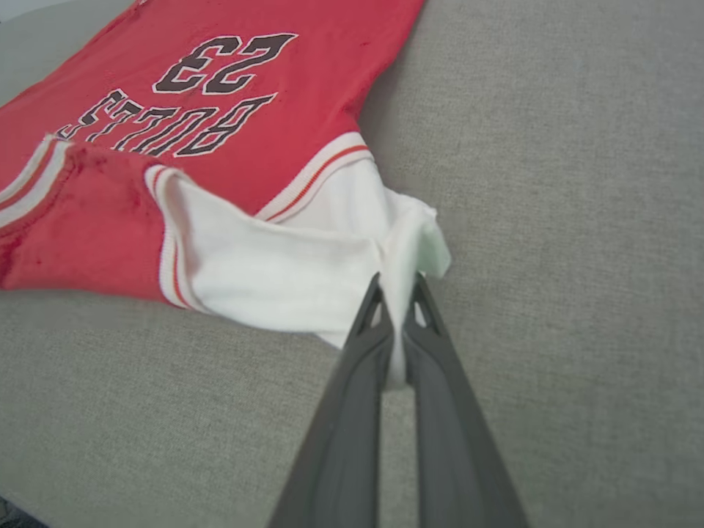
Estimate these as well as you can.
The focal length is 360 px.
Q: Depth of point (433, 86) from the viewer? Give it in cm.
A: 22.9 cm
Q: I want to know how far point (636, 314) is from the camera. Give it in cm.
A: 14.7 cm
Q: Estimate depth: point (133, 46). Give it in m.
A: 0.346 m
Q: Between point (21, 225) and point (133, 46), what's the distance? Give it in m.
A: 0.196 m
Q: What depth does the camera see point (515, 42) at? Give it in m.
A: 0.230 m
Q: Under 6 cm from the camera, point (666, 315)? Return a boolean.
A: false
